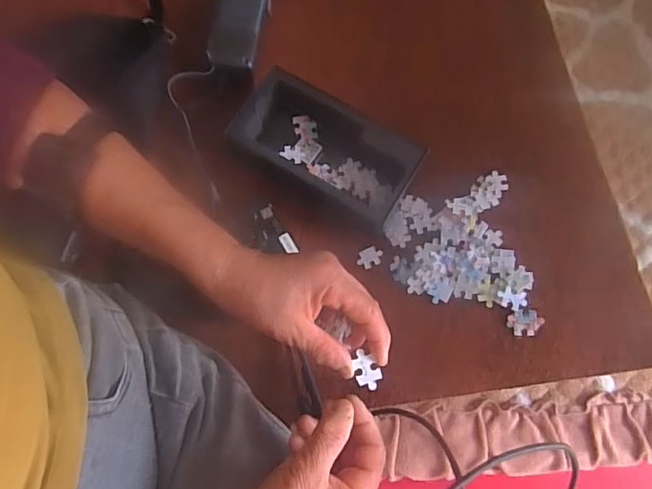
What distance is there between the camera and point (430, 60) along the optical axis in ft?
1.946

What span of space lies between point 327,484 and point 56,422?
0.560ft

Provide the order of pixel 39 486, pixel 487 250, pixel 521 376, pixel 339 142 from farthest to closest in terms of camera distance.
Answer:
pixel 339 142
pixel 487 250
pixel 521 376
pixel 39 486

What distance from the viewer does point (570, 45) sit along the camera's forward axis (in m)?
0.584

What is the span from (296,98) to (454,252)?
0.239 metres

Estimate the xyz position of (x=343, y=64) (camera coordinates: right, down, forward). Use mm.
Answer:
(21, -219, 605)

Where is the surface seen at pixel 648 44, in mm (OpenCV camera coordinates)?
(376, -233, 579)

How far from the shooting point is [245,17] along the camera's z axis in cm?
54.4

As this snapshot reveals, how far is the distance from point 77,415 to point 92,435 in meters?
0.015

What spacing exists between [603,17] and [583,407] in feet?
1.510

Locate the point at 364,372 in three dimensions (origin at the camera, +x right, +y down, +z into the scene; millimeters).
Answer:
(29, 95, 369)

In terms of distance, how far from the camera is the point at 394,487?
437 millimetres

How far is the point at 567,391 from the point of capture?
1.493 ft

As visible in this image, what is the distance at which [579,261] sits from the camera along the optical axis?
0.466 meters

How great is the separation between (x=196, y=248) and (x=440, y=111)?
344 millimetres

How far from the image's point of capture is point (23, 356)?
27.2cm

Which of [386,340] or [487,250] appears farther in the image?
[487,250]

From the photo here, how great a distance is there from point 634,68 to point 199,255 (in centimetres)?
53.9

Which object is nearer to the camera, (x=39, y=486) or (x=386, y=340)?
(x=39, y=486)

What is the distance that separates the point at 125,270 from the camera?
1.653 ft

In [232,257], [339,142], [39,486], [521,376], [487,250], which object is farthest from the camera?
[339,142]

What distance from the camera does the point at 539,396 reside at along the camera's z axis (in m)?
0.454
